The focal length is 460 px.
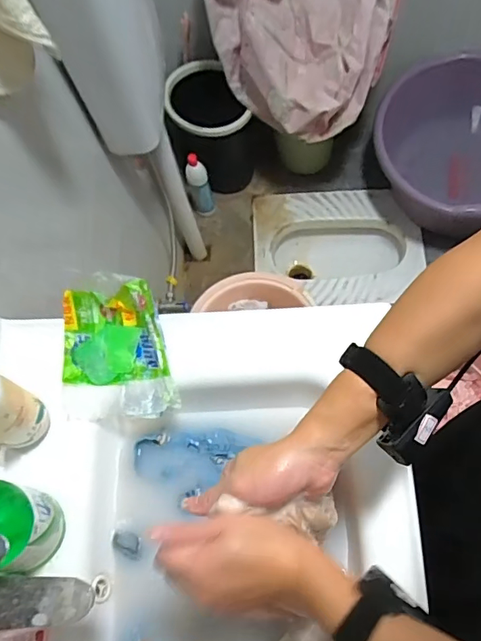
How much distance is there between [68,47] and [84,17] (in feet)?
0.161

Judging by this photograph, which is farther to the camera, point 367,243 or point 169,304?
point 367,243

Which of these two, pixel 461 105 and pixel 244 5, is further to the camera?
pixel 461 105

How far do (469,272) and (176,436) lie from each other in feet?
1.270

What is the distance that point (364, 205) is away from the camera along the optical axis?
1619mm

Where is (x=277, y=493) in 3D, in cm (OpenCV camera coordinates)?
(2.8, 13.0, 31.9)

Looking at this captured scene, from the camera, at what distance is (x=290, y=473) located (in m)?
0.319

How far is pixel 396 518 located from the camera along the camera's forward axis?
0.423 m

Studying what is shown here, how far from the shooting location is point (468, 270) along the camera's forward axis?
31.3 cm

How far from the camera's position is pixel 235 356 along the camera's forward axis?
55.2 cm

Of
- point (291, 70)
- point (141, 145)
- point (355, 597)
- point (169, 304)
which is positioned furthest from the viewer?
point (291, 70)

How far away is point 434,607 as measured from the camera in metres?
0.354

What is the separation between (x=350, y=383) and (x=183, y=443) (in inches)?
11.53

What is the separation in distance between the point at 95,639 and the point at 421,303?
18.36 inches

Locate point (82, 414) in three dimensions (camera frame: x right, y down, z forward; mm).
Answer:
(-170, 117, 549)

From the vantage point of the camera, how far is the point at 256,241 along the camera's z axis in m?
1.654

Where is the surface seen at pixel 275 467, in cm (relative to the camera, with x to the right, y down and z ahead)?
(2.6, 11.1, 32.2)

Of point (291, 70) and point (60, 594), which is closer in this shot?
point (60, 594)

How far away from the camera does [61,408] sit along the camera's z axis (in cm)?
55.6

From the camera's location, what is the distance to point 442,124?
1609 mm

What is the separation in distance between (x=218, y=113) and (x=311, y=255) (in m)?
0.487

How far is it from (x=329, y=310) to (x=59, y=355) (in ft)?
1.061

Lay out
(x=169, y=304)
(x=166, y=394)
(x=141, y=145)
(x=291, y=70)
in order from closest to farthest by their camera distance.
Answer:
(x=166, y=394) → (x=141, y=145) → (x=169, y=304) → (x=291, y=70)
